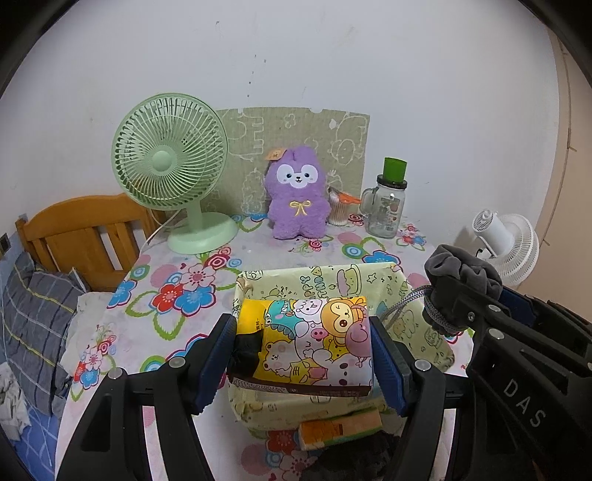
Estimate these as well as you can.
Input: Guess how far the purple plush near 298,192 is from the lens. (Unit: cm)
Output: The depth is 46.7cm.
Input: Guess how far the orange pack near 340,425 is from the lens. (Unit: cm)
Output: The depth is 15.5cm.
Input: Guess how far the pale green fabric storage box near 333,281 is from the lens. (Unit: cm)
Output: The depth is 26.9cm.
